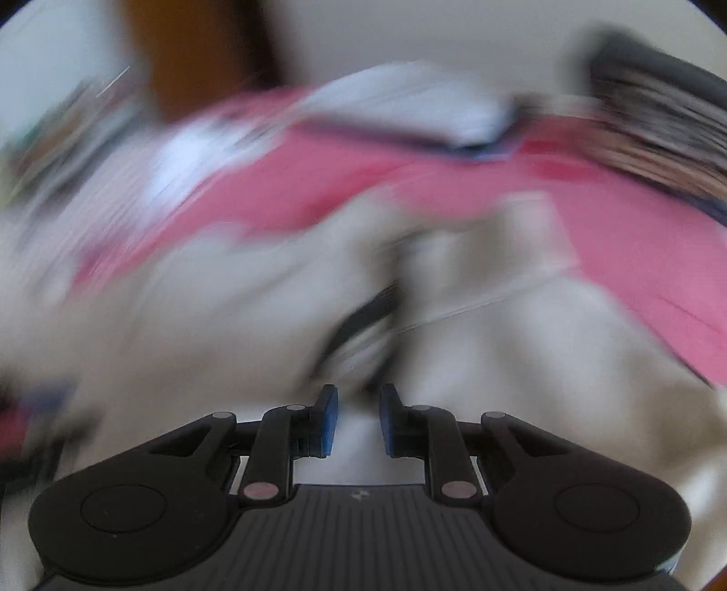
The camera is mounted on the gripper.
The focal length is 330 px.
Estimate the true distance between point [491, 418] and point [516, 273]. Give it in centimetres. -> 10.1
What's the length of the vector from point [153, 89] to point [166, 396], in centimetres? -> 211.8
What is the direct line distance between point [286, 399] and point [274, 136], in centimetres? -> 46.2
how much behind point [516, 273] is point [274, 136]
Give it in centimetres. -> 32.0
For this image, determine the depth of point [491, 418]. Give it in centimetres. -> 8.3
What's the camera's distance to point [228, 83], in centimetres? -> 187.8
Range to point [153, 89], in centimetres? -> 138.7
